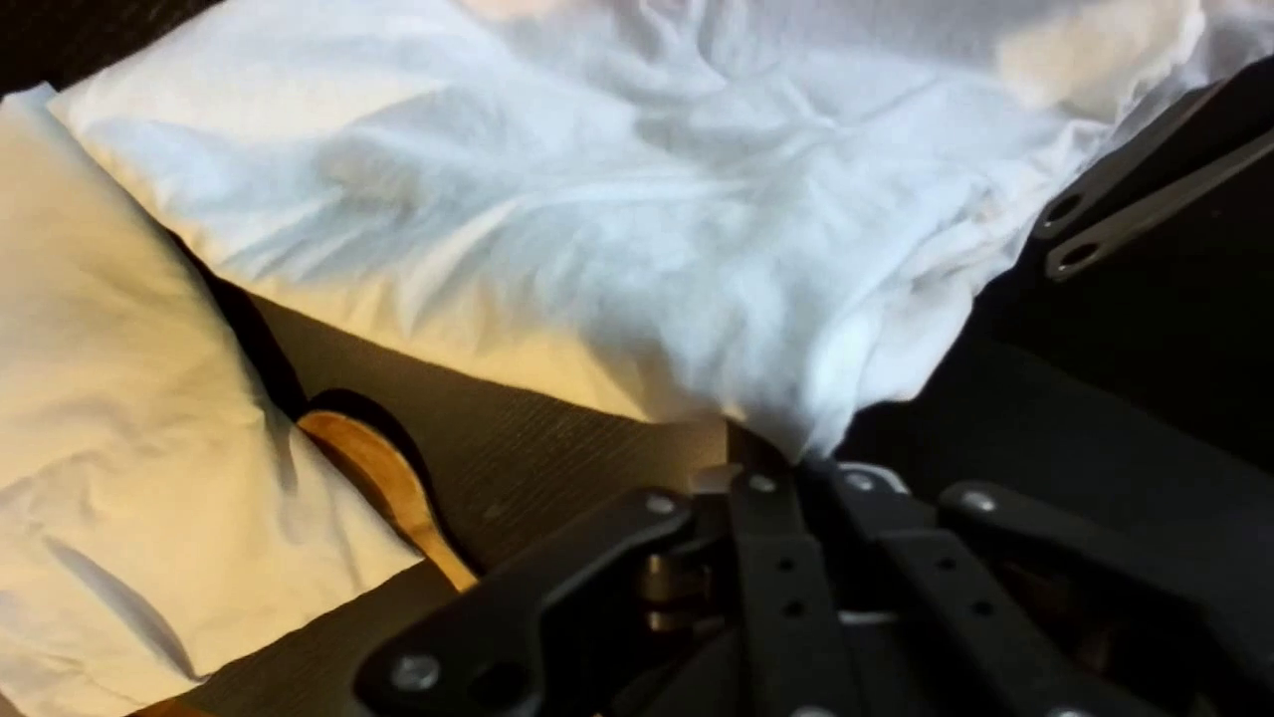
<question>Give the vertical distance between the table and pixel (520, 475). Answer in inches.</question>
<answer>roughly 0.0 inches</answer>
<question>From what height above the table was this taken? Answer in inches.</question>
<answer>roughly 12.3 inches</answer>
